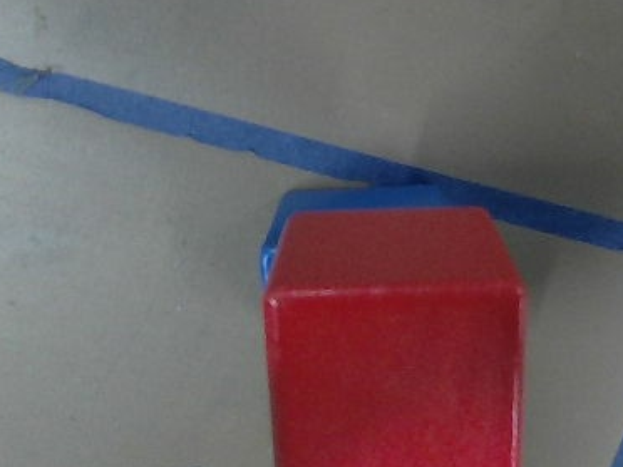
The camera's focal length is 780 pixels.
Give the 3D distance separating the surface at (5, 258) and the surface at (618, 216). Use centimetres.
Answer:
18.9 centimetres
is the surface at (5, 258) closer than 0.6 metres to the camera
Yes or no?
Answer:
Yes
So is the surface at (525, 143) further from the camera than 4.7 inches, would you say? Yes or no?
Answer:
Yes
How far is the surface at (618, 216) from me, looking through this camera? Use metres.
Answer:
0.232 metres
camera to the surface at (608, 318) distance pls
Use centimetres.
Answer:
24.3 centimetres
